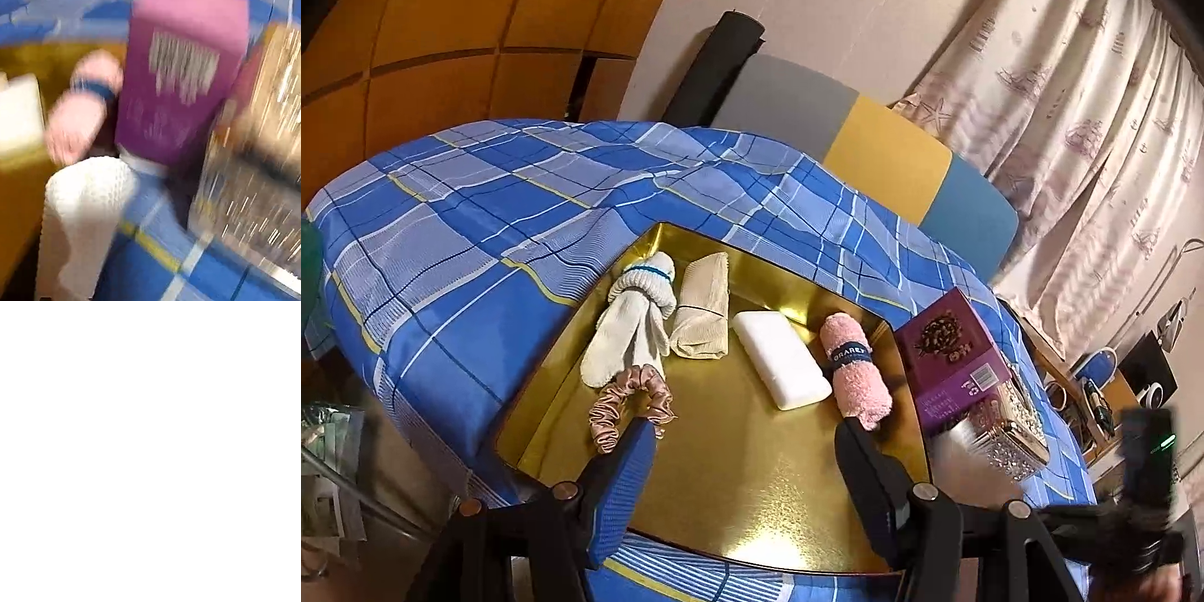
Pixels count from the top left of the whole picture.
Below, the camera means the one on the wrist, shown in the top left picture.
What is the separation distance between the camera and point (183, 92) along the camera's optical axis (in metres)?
0.160

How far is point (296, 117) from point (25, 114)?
224mm

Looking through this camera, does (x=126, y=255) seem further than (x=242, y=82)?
Yes

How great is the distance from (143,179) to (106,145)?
0.133 ft

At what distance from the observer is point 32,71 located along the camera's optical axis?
330 millimetres

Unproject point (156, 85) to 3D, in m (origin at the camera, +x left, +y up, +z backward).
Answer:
(-0.005, 0.038, -0.164)

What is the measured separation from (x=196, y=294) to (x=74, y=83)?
0.197 meters

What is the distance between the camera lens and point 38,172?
9.03 inches

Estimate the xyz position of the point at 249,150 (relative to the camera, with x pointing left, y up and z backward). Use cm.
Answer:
(-4.1, 0.2, -11.6)

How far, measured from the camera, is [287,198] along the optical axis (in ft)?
0.373

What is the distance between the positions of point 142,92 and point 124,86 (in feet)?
0.038

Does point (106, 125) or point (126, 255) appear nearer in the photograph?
point (126, 255)

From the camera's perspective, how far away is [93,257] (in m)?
0.120

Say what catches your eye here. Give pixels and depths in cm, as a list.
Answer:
- white textured cloth (90, 207): 12.8 cm

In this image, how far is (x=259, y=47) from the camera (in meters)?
0.157

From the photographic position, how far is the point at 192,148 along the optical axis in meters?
0.191

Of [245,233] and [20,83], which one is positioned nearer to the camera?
[245,233]

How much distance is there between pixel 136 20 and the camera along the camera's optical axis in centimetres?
13.7
